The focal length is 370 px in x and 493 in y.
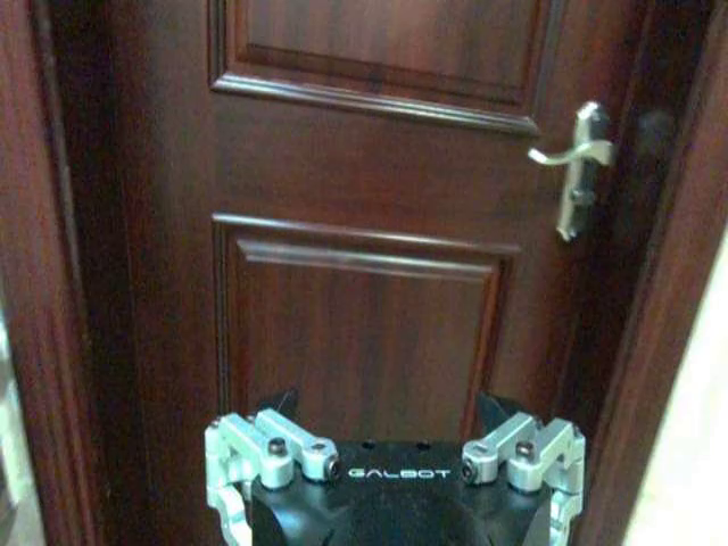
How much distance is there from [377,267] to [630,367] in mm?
357

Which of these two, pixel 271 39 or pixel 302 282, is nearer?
pixel 271 39

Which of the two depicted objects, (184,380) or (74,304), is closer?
(74,304)

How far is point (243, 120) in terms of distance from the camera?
1.537 feet

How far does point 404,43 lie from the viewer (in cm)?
46.1

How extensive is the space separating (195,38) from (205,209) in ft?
0.51

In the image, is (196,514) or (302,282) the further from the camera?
(196,514)

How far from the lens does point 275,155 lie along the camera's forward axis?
19.05 inches

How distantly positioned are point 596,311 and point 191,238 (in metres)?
0.58

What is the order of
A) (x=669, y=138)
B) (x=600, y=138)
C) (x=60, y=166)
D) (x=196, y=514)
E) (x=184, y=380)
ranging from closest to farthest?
(x=60, y=166) < (x=669, y=138) < (x=600, y=138) < (x=184, y=380) < (x=196, y=514)

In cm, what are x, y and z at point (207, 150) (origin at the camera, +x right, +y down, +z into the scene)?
(-20.7, -12.1, 47.3)

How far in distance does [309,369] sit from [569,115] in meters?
0.46

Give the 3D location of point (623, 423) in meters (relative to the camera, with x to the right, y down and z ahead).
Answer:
(0.357, 0.154, 0.509)

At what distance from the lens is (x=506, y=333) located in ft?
1.91

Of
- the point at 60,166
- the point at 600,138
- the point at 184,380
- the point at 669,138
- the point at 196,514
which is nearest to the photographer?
the point at 60,166

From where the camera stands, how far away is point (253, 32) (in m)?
0.44

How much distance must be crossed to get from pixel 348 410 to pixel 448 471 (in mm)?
480

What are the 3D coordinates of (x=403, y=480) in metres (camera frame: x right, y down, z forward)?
(0.012, 0.054, 0.129)

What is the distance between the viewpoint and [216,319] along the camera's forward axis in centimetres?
53.3

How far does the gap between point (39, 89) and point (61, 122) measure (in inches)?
0.99

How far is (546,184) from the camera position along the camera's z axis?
0.52 meters

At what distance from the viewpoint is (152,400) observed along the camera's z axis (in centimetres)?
54.5

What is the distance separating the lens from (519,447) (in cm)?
13.3
